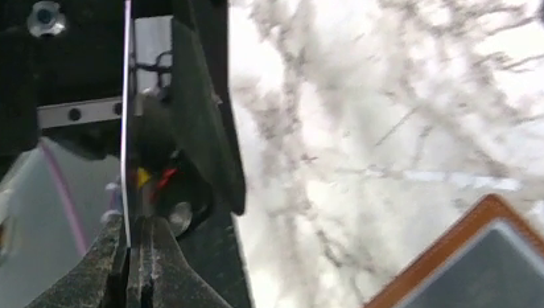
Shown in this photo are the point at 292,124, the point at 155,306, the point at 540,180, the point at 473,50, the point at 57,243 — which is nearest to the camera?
the point at 155,306

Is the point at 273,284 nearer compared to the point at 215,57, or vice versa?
the point at 215,57

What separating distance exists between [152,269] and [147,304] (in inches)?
0.60

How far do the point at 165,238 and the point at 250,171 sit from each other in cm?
31.7

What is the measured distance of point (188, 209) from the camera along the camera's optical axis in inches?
18.46

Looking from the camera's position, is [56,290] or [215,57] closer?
[56,290]

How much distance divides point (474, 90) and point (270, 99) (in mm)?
170

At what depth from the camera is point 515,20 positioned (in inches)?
12.59

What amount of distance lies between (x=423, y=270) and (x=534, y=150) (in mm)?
74

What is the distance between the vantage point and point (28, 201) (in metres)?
0.805

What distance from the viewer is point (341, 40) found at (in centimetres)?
41.6

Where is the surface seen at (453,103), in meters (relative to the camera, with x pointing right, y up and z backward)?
(0.094, 0.027, -0.329)

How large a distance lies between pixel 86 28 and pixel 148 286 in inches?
6.25

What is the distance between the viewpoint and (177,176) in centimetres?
49.7

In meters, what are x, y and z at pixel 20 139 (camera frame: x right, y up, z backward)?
(-0.100, 0.006, -0.214)

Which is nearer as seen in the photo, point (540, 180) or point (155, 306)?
point (155, 306)

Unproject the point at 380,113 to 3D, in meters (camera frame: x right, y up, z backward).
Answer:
(0.063, 0.025, -0.364)

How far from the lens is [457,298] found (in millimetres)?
273

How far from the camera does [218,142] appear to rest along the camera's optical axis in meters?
0.193

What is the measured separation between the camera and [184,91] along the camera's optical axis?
221 mm

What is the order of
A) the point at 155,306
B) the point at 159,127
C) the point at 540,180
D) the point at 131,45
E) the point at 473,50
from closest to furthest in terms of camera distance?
the point at 155,306 → the point at 131,45 → the point at 540,180 → the point at 473,50 → the point at 159,127

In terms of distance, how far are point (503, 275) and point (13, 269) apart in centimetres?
67.2

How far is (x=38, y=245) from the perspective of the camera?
709mm
